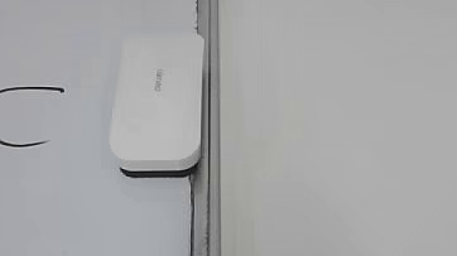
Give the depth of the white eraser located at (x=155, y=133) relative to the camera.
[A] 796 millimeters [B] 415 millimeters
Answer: [B] 415 millimeters
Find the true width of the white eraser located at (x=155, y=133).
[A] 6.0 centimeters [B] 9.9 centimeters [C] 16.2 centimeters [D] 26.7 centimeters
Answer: [A] 6.0 centimeters
